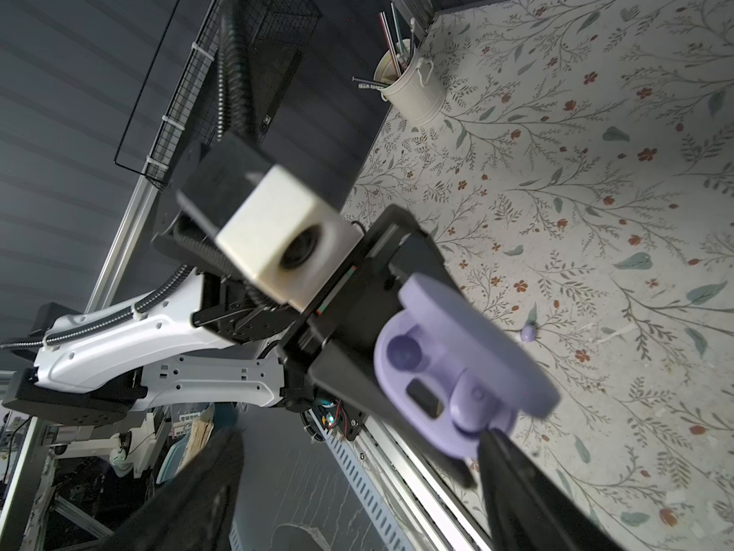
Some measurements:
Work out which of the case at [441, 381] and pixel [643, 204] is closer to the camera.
the case at [441, 381]
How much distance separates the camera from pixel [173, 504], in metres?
0.07 meters
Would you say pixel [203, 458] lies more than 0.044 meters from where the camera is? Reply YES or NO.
YES
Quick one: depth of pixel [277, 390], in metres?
0.50 meters
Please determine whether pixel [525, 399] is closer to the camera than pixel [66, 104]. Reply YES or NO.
YES
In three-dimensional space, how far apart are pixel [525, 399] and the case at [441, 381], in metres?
0.03 meters
